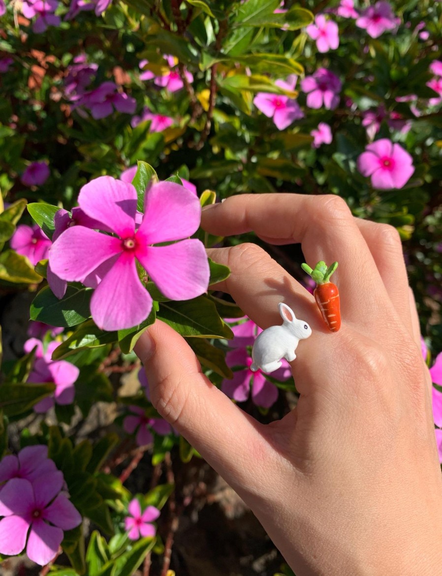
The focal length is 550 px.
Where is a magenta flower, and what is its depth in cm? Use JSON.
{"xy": [133, 247], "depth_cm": 15.8}
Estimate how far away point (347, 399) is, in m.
0.173
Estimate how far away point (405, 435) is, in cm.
18.2
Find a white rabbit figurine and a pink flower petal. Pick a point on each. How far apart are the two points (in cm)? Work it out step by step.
White rabbit figurine: at (279, 341), depth: about 16.7 cm
Pink flower petal: at (121, 297), depth: about 15.1 cm
Difference across the image: about 4.7 cm
Depth difference = 16.7 - 15.1 = 1.6 cm
Straight-line distance = sqrt(difference across the image^2 + depth difference^2) = sqrt(4.7^2 + 1.6^2) = 5.0 cm
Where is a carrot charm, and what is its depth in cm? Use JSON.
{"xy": [326, 293], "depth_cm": 16.6}
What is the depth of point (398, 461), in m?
0.177
